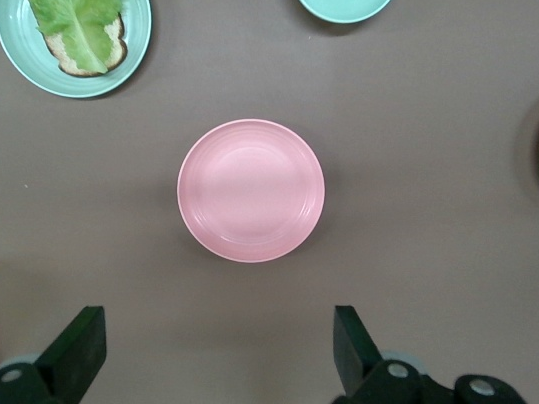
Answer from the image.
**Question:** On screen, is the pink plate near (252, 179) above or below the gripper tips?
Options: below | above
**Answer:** above

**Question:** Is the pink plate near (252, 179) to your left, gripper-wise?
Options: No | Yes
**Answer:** No

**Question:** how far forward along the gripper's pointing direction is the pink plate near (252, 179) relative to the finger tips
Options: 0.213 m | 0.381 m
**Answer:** 0.381 m

